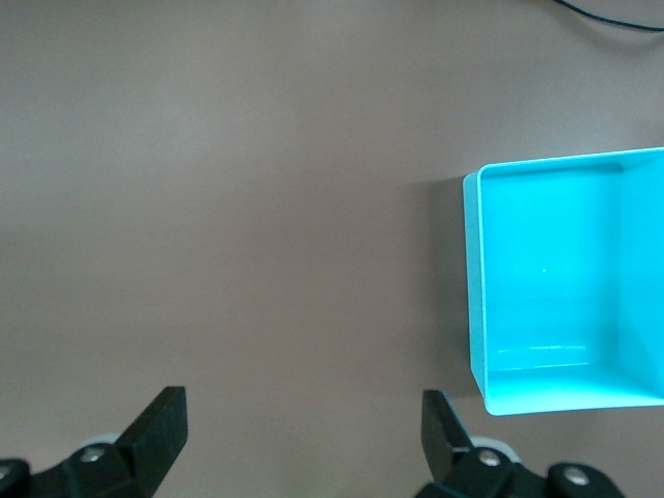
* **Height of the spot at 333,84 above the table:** 0.000 m
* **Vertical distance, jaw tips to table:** 0.427 m
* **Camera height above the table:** 0.579 m
